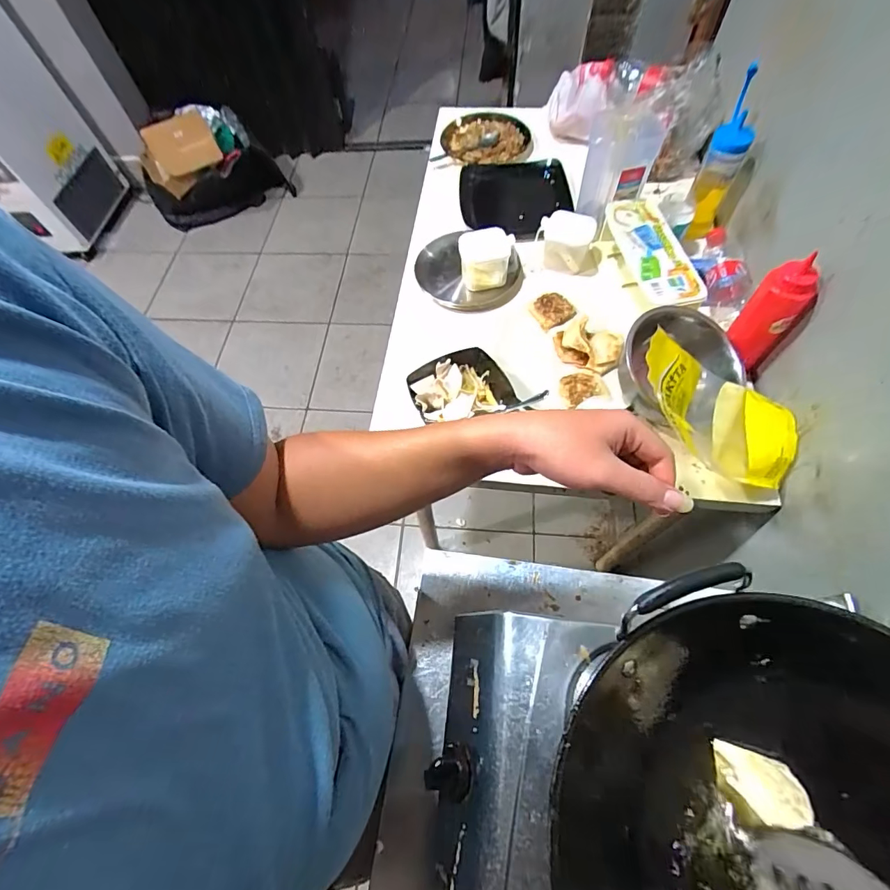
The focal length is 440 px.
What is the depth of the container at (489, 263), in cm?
79.9
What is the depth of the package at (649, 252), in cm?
74.2
